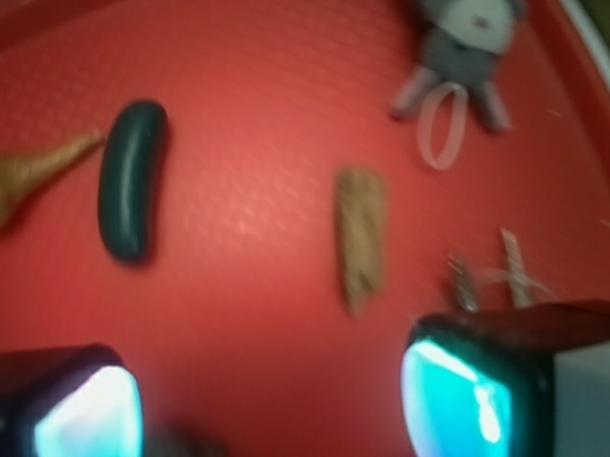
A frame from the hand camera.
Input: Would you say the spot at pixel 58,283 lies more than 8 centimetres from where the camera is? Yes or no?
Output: yes
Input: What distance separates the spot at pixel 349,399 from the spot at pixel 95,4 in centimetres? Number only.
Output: 22.8
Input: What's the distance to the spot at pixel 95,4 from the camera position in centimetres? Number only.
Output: 16.8
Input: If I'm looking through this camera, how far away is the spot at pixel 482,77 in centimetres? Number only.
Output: 17.9
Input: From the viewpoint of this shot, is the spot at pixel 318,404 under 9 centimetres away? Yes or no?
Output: no
